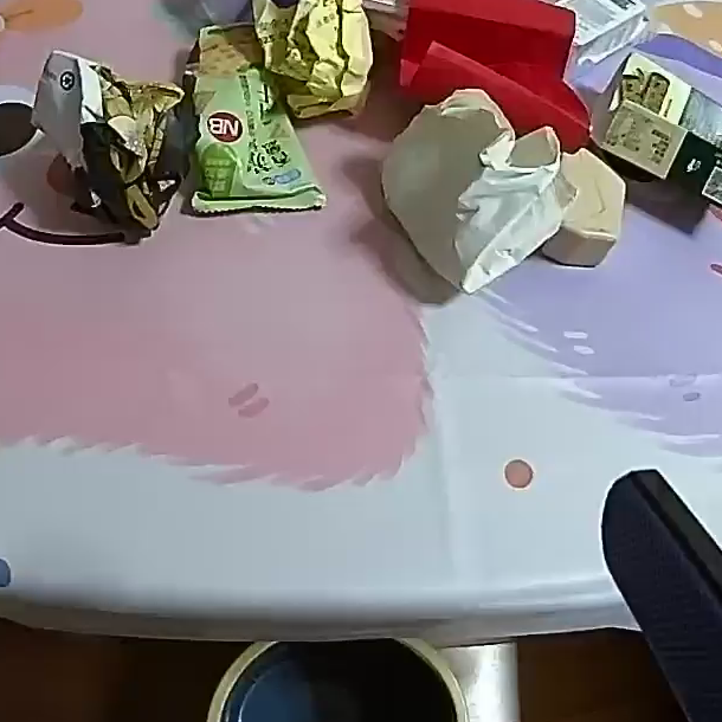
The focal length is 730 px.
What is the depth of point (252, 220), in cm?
34.7
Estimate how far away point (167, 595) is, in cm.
25.2
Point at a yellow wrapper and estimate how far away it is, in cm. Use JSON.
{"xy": [320, 49], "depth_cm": 34.0}
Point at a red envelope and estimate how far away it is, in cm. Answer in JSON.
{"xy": [503, 44], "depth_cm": 35.7}
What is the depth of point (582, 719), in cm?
77.0
